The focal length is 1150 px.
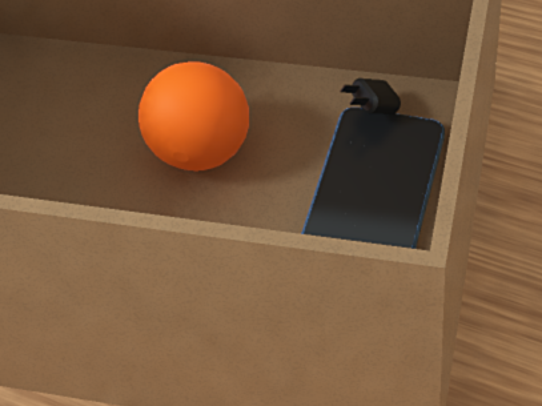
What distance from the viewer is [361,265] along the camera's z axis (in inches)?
20.50

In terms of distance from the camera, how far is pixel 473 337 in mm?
729

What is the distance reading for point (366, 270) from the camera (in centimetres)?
52.4

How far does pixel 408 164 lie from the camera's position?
798mm

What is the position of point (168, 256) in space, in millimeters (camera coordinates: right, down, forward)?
(-49, 26, 554)

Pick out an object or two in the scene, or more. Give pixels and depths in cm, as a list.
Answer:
- phone (376,179): 79.4 cm
- plug (373,96): 80.0 cm

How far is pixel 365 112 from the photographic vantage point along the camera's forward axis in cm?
82.8

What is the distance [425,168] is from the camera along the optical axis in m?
0.794

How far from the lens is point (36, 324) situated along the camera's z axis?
25.72 inches

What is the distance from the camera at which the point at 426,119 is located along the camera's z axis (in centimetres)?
81.9
